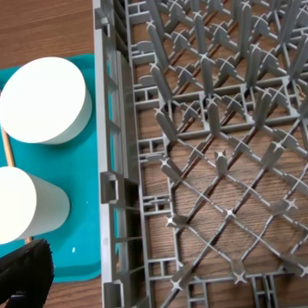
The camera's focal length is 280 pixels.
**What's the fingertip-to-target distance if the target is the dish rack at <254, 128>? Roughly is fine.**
Approximately 0.27 m

